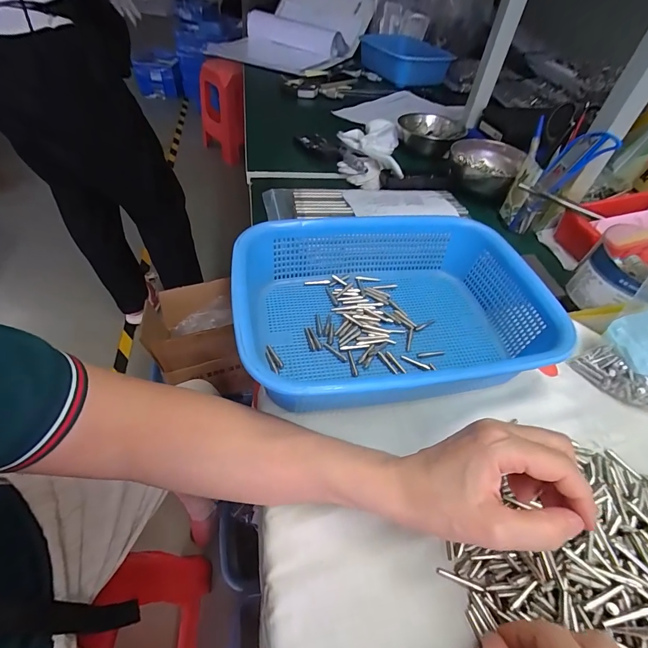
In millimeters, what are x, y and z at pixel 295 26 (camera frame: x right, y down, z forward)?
(-91, -946, 1128)

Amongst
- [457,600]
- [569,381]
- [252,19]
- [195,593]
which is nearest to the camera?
[457,600]

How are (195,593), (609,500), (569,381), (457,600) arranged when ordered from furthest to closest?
(195,593) → (569,381) → (609,500) → (457,600)

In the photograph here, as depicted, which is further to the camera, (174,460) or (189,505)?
(189,505)

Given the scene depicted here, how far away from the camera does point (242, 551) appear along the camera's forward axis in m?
0.81

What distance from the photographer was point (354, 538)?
0.25 m

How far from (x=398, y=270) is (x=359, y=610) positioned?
0.33m

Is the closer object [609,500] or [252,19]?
[609,500]

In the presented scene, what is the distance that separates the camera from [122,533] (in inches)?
18.14

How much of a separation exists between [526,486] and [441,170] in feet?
1.70

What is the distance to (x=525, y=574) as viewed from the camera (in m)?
0.23

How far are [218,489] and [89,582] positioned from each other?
0.30 metres

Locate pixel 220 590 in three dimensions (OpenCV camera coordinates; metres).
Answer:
(-0.239, 0.612, 0.817)

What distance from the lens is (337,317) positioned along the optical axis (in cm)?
38.0

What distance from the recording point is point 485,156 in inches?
23.52

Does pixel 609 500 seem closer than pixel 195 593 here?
Yes

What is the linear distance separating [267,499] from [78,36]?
0.93m

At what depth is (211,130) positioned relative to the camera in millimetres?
2339

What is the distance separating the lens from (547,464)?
194 mm

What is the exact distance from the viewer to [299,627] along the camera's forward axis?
0.22 m

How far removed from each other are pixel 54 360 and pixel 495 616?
0.32 metres

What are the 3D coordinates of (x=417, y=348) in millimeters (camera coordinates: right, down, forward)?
(97, 26, 367)

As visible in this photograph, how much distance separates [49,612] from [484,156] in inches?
31.45
